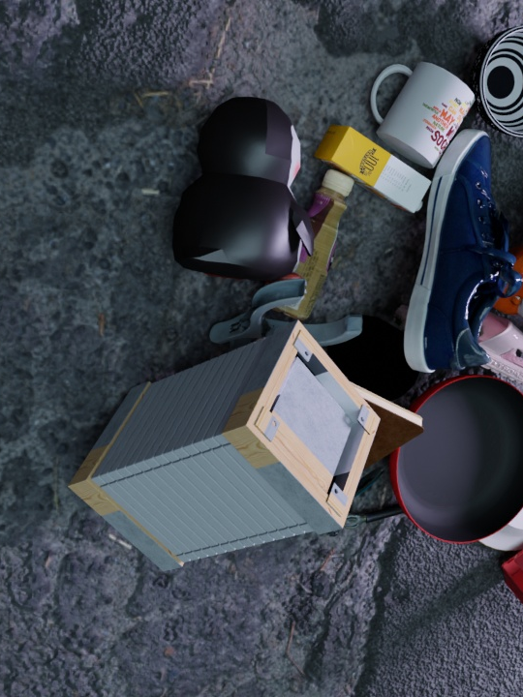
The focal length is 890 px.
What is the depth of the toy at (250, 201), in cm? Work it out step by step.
Edges: (244, 96), (244, 280)
True span ≈ 18.5 cm
Apparent span = 280 - 96 = 184 px
Distance = focal length * true span / apparent span = 890 * 18.5 / 184 = 89.5 cm
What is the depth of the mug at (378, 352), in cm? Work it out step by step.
Edges: (360, 316), (416, 381)
True span ≈ 10.0 cm
Apparent span = sqrt((416 - 360)^2 + (381 - 316)^2) = 86 px
Distance = focal length * true span / apparent span = 890 * 10.0 / 86 = 103.5 cm
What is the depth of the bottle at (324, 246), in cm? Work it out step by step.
Edges: (341, 172), (291, 318)
True span ≈ 17.1 cm
Apparent span = sqrt((341 - 291)^2 + (318 - 172)^2) = 154 px
Distance = focal length * true span / apparent span = 890 * 17.1 / 154 = 98.8 cm
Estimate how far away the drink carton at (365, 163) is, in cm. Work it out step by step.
Edges: (323, 136), (424, 197)
True span ≈ 13.1 cm
Apparent span = sqrt((424 - 323)^2 + (197 - 136)^2) = 118 px
Distance = focal length * true span / apparent span = 890 * 13.1 / 118 = 98.8 cm
